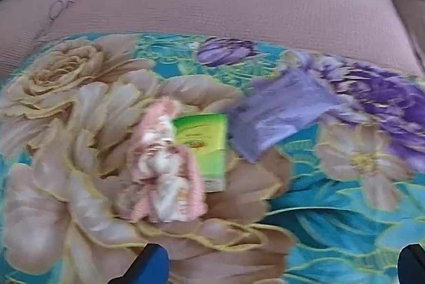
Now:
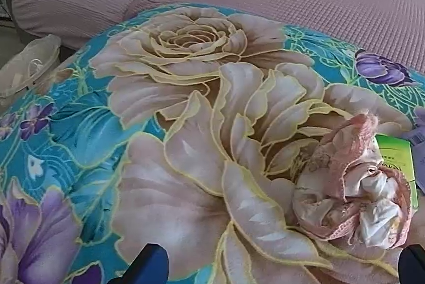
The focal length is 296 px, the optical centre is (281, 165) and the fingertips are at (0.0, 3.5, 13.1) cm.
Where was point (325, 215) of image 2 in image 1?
[132, 199]
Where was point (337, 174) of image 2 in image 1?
[129, 161]
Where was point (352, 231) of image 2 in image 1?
[150, 209]
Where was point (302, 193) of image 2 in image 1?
[119, 184]
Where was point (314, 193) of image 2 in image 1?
[125, 182]
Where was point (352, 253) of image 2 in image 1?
[167, 230]
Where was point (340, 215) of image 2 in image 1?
[138, 196]
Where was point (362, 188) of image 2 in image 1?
[150, 169]
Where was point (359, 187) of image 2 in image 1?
[148, 168]
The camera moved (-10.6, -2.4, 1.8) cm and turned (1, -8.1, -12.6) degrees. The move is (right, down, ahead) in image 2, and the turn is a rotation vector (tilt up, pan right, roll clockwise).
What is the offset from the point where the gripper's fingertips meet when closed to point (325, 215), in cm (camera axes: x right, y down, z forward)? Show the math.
Same point in image 1: (132, 199)
Lens distortion: too large to triangulate
Depth by eye ≈ 17.8 cm
Right of the camera = (x - centre x) * depth / focal length = (325 - 281) * 17.8 / 296 = 2.6 cm
Down from the camera = (y - centre y) * depth / focal length = (215 - 165) * 17.8 / 296 = 3.0 cm
From the fingertips = (right, down, depth) - fingertips = (2.6, 3.0, 17.8) - (0.0, 3.5, 13.1) = (2.6, -0.5, 4.7) cm
Would closing now pinch that exact spot? no
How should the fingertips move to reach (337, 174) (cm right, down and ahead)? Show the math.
Same point in image 1: (129, 161)
Lens distortion: too large to triangulate
Depth by eye ≈ 17.4 cm
Right of the camera = (x - centre x) * depth / focal length = (337 - 281) * 17.4 / 296 = 3.3 cm
Down from the camera = (y - centre y) * depth / focal length = (174 - 165) * 17.4 / 296 = 0.5 cm
From the fingertips = (right, down, depth) - fingertips = (3.3, 0.5, 17.4) - (0.0, 3.5, 13.1) = (3.3, -3.0, 4.3) cm
Would closing now pinch that exact spot? no
